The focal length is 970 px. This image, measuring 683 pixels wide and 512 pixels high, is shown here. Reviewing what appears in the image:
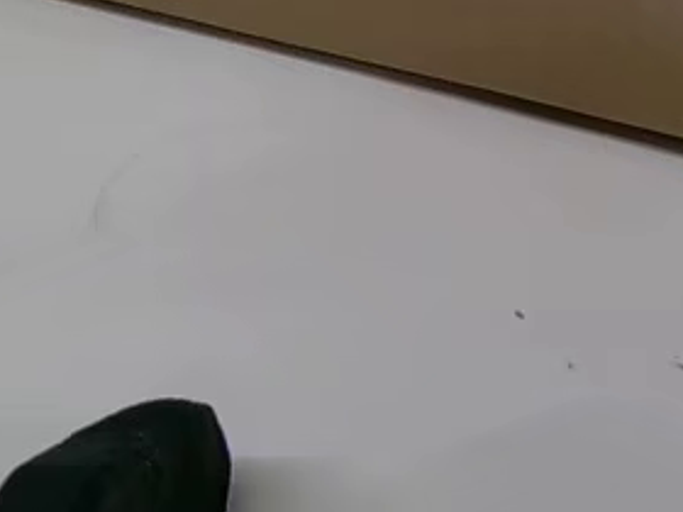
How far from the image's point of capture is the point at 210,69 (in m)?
0.190

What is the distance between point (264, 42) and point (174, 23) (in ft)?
0.070

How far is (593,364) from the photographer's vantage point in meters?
0.125

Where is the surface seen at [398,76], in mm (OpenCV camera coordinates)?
(11, -33, 183)

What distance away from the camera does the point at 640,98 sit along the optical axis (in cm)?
15.6

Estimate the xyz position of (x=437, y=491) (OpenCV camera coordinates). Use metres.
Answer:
(0.011, 0.028, 0.111)

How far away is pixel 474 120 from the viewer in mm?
171

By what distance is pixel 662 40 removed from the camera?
0.484 feet

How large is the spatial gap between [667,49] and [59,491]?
0.114 meters

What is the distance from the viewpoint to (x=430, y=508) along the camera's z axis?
0.109 m

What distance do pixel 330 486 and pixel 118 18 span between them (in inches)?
5.12

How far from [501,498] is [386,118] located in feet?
0.274

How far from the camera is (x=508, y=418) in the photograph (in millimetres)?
119

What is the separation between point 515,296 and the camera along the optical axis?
0.137 metres

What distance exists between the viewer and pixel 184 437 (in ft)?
0.303

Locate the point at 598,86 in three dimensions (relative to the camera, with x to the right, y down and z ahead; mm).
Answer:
(43, -28, 159)
